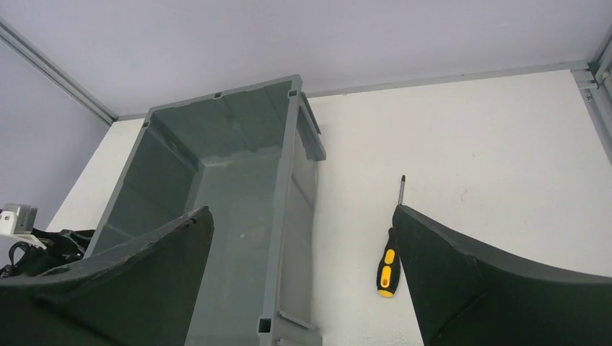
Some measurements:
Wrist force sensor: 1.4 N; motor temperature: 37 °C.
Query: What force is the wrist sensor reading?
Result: 1.4 N
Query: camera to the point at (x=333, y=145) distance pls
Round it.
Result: 60 centimeters
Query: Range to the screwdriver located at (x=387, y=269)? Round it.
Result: 42 centimeters
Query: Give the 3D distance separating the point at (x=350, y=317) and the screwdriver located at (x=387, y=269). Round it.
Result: 9 centimeters
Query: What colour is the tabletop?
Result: White
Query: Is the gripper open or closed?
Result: The gripper is open.
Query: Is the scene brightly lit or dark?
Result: Brightly lit
